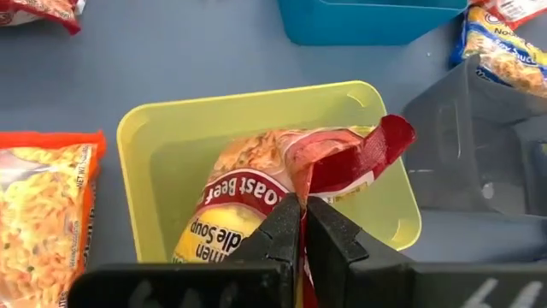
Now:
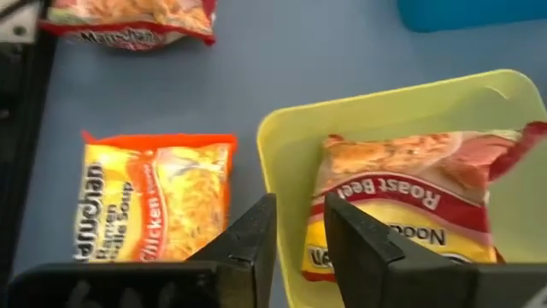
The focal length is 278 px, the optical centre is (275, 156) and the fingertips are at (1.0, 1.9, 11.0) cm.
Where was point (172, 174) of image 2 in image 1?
[11, 179]
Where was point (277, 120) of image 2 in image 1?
[145, 116]
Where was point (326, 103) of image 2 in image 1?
[198, 101]
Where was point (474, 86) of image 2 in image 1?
[337, 94]
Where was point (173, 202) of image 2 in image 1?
[8, 213]
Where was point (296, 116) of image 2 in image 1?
[166, 113]
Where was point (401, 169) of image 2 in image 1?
[263, 168]
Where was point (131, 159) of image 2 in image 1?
out of view
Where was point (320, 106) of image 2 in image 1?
[191, 103]
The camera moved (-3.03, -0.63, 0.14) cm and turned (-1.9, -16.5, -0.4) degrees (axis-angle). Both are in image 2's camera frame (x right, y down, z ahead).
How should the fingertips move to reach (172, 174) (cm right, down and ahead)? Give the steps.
In image 1: (11, 179)
Lens distortion: small
Corrected for the turn = (11, 179) rotated by (1.9, 16.5, 0.4) degrees = (133, 165)
Shift in x = 133 - 172 = -39 px
Pixels from centre = 133 - 275 = -142 px
Depth = (focal length * move right - pixels from centre * move ahead) / shift = (278 * (-3.03) - (-142) * 0.14) / (-39) = (-842.34 - (-19.88)) / (-39) = -822.46 / (-39) = 21.1 cm
Right of the camera = (x - centre x) * depth / focal length = (172 - 275) * 21.1 / 278 = -7.8 cm
Down from the camera = (y - centre y) * depth / focal length = (174 - 156) * 21.1 / 278 = 1.4 cm
From the fingertips = (right, down, depth) - fingertips = (-7.8, 1.4, 21.1) - (1.0, 1.9, 11.0) = (-8.8, -0.5, 10.1) cm
Would closing now pinch that exact spot? no
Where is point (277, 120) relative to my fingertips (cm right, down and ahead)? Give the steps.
In image 1: (145, 116)
Lens distortion: small
Corrected for the turn = (145, 116) rotated by (1.9, 16.5, 0.4) degrees = (233, 110)
Shift in x = 233 - 277 = -44 px
Pixels from centre = 233 - 275 = -42 px
Depth = (focal length * move right - pixels from centre * move ahead) / shift = (278 * (-3.03) - (-42) * 0.14) / (-44) = (-842.34 - (-5.88)) / (-44) = -836.46 / (-44) = 19.0 cm
Right of the camera = (x - centre x) * depth / focal length = (277 - 275) * 19.0 / 278 = 0.1 cm
Down from the camera = (y - centre y) * depth / focal length = (120 - 156) * 19.0 / 278 = -2.5 cm
From the fingertips = (right, down, depth) - fingertips = (0.1, -2.5, 19.0) - (1.0, 1.9, 11.0) = (-0.9, -4.4, 8.0) cm
Would closing now pinch that exact spot? no
